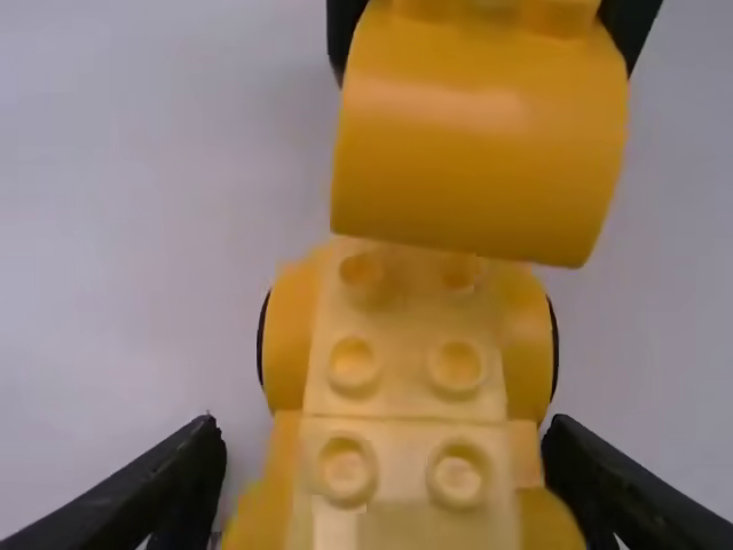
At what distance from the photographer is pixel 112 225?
144mm

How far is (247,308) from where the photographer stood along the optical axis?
0.125 meters

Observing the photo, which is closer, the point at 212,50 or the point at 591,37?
the point at 591,37

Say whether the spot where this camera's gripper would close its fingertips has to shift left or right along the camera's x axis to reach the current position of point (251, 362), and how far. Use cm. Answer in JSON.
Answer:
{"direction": "left", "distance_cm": 3.3}

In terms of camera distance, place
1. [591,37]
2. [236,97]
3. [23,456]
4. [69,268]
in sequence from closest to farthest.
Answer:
1. [591,37]
2. [23,456]
3. [69,268]
4. [236,97]

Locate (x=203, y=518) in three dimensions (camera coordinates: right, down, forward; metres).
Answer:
(-0.032, 0.044, 0.082)

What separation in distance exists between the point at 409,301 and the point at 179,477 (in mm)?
46

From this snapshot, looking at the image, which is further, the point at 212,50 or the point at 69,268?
the point at 212,50

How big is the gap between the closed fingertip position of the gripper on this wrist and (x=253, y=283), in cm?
6.0

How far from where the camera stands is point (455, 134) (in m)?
0.051

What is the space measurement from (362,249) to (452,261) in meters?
0.016

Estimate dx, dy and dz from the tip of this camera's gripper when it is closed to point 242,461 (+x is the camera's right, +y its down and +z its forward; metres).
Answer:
(-0.031, 0.007, 0.008)

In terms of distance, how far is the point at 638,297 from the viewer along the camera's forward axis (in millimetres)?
122

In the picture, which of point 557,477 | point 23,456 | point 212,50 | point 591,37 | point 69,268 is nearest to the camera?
point 591,37

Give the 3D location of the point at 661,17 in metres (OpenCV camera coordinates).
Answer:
(0.129, -0.118, 0.201)

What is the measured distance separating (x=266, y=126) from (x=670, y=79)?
0.524ft

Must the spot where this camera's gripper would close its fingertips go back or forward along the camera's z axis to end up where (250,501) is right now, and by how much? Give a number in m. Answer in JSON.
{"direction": "back", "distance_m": 0.026}

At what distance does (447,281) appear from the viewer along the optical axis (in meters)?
0.076

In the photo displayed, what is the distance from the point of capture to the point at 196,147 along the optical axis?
16.4 centimetres

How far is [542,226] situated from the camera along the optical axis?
2.09 inches

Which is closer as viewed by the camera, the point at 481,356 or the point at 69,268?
the point at 481,356

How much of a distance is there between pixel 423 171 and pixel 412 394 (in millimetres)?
33

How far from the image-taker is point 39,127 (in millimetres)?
174

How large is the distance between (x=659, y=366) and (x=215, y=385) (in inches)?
4.40

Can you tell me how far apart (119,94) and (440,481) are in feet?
0.652

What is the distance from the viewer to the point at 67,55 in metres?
0.202

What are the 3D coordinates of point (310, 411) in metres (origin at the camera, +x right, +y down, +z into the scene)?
(-0.010, 0.020, 0.066)
